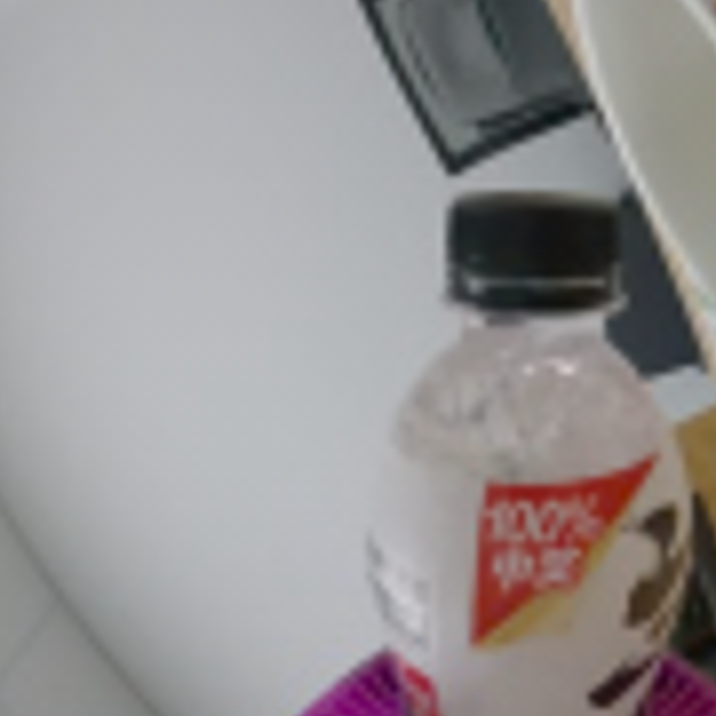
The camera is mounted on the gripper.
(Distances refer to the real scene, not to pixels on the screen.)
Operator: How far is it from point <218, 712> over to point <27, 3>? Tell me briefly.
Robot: I get 2.26 m.
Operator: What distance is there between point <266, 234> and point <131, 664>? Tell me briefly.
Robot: Roughly 1.52 m in a straight line.
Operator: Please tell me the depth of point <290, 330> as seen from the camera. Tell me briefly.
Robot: Somewhere near 1.73 m.
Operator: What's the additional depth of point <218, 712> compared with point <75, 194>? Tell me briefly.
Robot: Point <218, 712> is farther by 0.41 m.
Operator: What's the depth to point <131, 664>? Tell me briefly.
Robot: Its depth is about 2.14 m.
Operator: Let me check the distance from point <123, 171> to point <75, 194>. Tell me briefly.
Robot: 0.16 m
